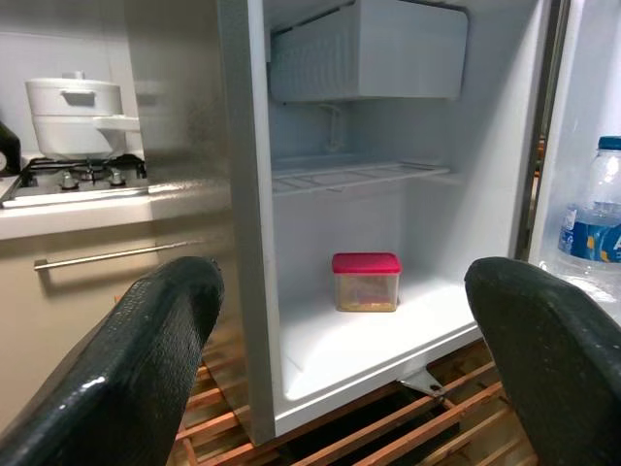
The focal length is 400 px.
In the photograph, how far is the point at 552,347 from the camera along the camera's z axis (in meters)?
0.069

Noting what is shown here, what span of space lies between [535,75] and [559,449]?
497 mm

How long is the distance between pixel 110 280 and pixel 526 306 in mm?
731

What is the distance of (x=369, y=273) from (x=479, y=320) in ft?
1.412

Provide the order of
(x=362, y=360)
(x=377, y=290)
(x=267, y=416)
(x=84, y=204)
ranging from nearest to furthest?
(x=267, y=416)
(x=362, y=360)
(x=377, y=290)
(x=84, y=204)

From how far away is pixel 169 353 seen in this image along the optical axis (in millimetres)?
69

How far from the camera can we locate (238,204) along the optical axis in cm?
31.0

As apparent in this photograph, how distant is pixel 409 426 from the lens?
1.378 feet

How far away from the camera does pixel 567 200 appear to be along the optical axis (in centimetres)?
40.6

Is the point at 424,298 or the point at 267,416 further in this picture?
the point at 424,298

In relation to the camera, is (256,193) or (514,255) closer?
(256,193)

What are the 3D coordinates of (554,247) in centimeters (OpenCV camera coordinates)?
(25.6, 1.4, 41.7)

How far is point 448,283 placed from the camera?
607 millimetres

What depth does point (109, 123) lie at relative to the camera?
2.845ft

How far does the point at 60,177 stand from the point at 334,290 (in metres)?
0.615

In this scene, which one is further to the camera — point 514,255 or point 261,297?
point 514,255

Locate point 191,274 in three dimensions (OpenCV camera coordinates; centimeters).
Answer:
(-2.6, 0.8, 8.2)

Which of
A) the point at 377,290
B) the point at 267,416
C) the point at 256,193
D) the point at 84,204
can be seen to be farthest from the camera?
the point at 84,204

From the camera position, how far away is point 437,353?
0.488 m

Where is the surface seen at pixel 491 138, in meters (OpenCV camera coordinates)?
(0.232, -0.125, 0.514)

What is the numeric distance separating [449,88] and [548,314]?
520mm

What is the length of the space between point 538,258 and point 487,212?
111 millimetres

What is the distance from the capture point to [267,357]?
0.361 meters
